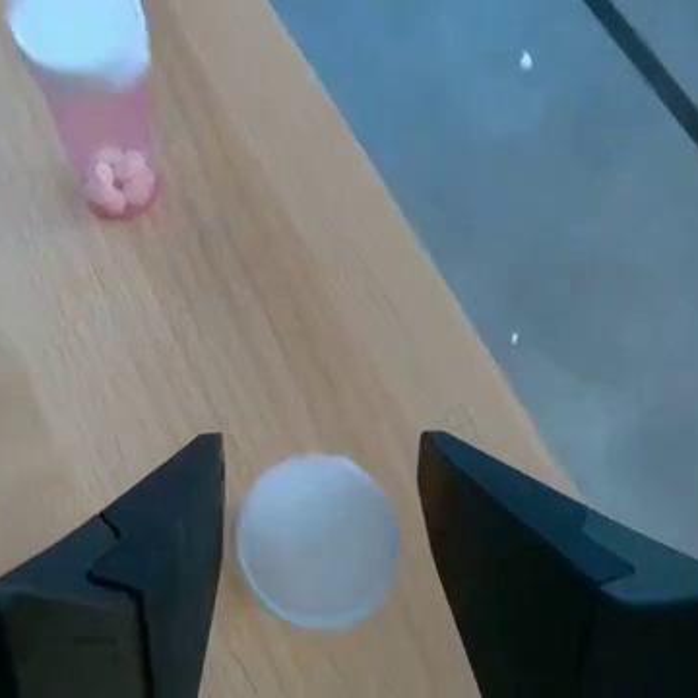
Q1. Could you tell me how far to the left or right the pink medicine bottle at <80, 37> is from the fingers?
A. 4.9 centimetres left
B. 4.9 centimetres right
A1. A

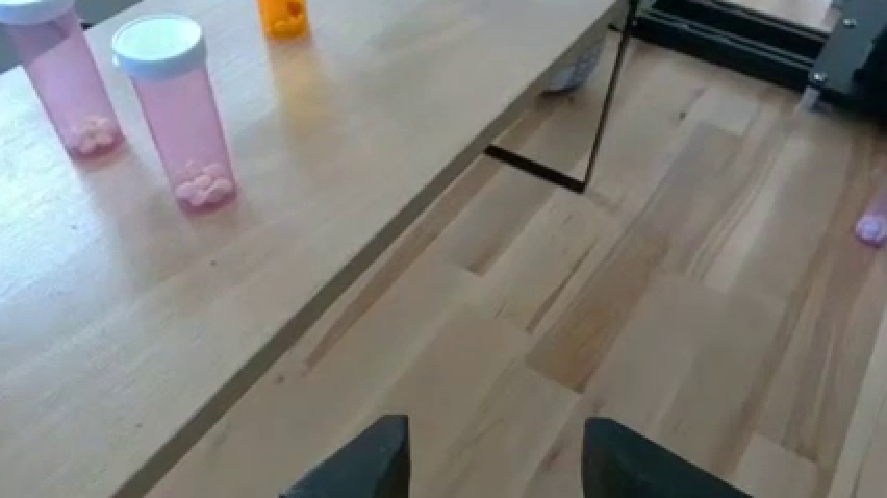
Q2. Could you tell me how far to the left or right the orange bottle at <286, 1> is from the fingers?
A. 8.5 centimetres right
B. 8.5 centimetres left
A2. B

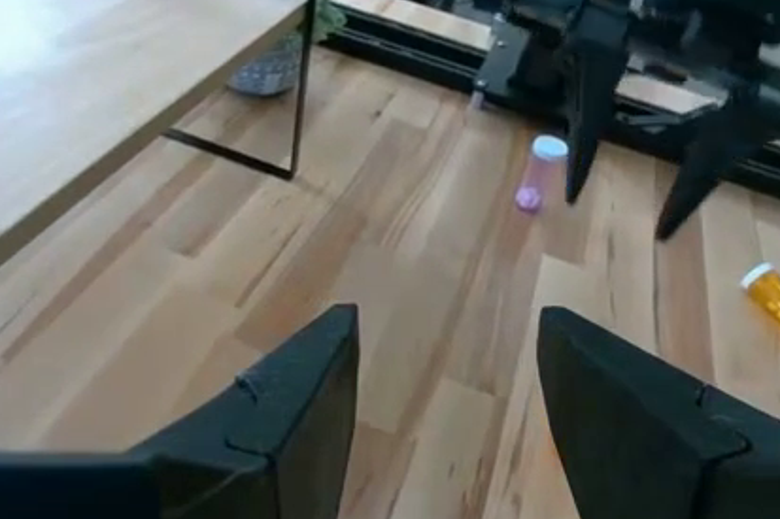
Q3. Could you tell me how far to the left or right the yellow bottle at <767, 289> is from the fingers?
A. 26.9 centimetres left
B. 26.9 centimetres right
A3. B

